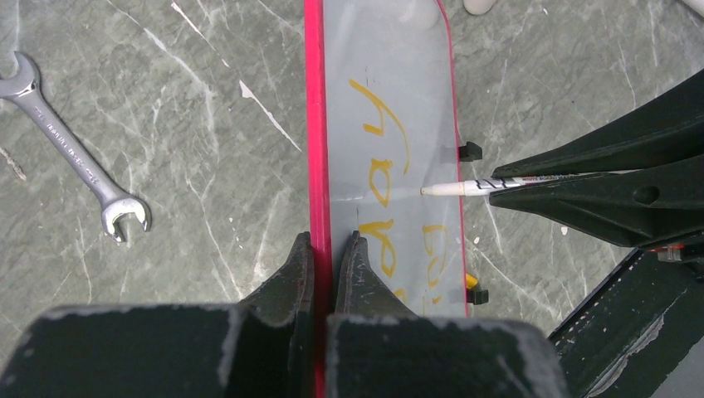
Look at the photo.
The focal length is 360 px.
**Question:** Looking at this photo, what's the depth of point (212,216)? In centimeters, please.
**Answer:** 36.3

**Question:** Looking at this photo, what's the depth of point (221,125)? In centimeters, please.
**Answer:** 37.2

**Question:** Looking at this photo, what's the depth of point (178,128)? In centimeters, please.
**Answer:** 36.7

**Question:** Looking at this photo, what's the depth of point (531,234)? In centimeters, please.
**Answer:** 40.2

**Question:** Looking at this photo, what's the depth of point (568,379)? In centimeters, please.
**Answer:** 38.9

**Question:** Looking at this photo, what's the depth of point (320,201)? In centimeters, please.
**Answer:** 12.5

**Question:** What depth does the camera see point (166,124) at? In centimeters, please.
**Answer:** 36.6

